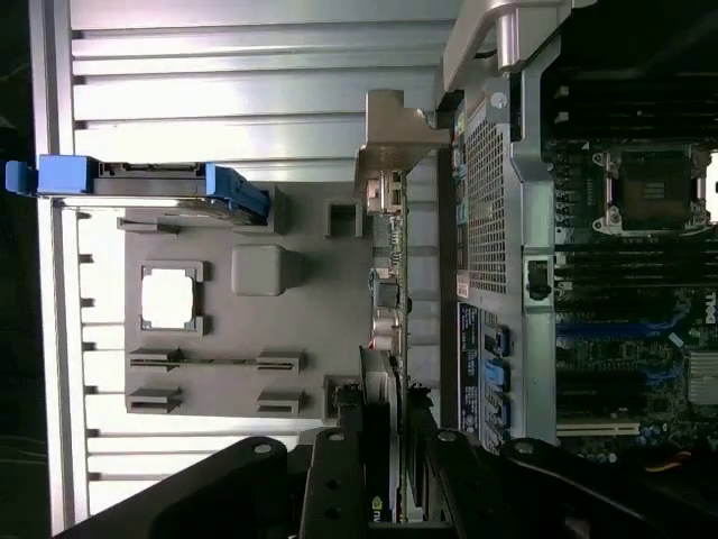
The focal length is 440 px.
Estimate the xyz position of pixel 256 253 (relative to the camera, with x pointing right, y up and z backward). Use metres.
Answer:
(-0.056, 0.012, -0.246)

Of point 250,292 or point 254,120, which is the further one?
point 254,120

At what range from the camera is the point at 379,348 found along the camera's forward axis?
0.521 feet

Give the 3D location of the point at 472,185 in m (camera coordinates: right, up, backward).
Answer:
(0.082, 0.064, -0.316)

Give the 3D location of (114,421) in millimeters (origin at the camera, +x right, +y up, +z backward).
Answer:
(-223, -134, -401)

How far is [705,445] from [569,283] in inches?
7.23

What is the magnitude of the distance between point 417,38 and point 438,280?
0.691 feet

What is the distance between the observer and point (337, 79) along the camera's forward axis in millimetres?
385

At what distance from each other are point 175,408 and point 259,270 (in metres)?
0.212

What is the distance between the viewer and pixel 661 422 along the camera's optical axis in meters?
0.372

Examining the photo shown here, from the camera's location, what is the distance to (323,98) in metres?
0.386

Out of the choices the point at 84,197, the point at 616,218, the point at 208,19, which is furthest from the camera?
the point at 208,19

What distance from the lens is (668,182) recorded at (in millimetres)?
363

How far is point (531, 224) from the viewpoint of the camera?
0.220m

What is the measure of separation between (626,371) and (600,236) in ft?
0.382

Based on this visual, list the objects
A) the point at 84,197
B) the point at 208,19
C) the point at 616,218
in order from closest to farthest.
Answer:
the point at 84,197 → the point at 616,218 → the point at 208,19

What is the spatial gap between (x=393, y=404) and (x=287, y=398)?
253 mm

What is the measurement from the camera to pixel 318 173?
389 mm

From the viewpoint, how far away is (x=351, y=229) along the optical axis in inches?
14.31

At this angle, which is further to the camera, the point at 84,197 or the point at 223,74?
the point at 223,74

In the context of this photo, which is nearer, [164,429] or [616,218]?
[616,218]

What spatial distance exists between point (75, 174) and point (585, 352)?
38.7 cm

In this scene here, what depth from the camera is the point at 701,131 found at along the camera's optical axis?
362 mm
